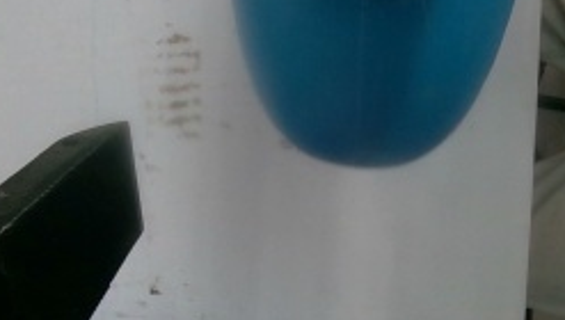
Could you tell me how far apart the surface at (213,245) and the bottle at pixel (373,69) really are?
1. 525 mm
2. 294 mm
2
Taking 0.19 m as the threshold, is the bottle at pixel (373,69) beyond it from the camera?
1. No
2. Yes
1
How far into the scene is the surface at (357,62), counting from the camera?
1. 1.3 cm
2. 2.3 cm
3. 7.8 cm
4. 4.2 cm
3
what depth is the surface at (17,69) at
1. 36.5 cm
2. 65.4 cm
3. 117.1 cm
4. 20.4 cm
1
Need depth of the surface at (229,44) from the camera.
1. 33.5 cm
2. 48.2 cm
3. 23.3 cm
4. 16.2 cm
1
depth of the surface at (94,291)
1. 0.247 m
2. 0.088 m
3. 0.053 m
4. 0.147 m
2
